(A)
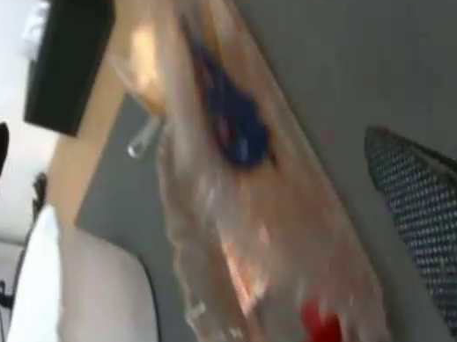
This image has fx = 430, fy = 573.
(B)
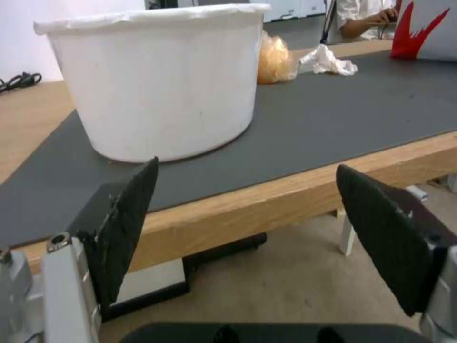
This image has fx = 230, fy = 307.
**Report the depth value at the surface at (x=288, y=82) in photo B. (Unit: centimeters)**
42.0

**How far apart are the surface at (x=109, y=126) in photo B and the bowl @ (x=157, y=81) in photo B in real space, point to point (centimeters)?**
5.7

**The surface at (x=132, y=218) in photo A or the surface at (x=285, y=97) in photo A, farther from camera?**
surface at (x=132, y=218) in photo A

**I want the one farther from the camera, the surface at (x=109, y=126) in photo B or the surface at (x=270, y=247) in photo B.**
surface at (x=270, y=247) in photo B

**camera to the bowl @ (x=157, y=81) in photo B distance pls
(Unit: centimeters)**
17.7

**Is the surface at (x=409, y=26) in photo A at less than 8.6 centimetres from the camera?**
no

